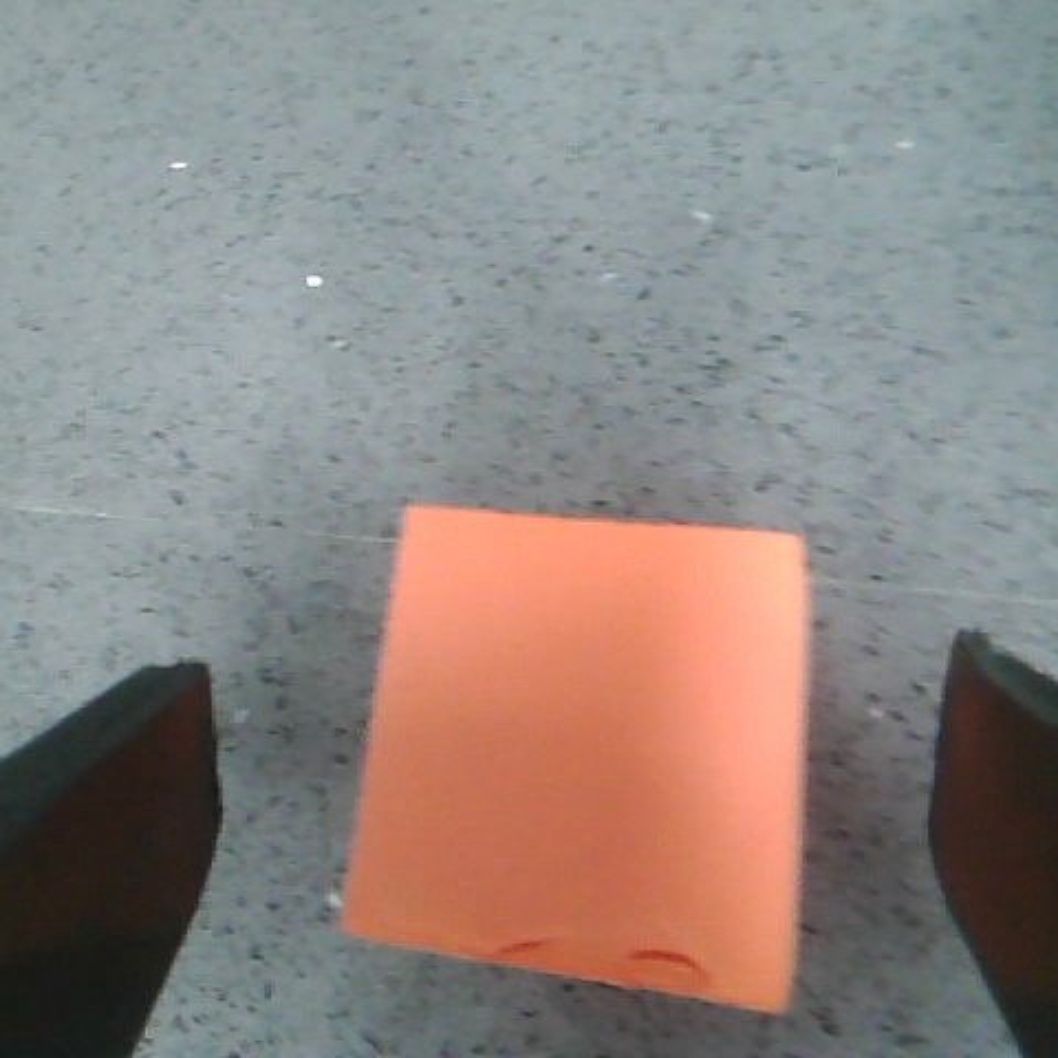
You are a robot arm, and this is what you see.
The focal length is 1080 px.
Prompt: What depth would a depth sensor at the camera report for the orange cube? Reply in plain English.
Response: About 5.7 inches from the camera.

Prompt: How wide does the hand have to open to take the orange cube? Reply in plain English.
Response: Probably around 2.4 inches.

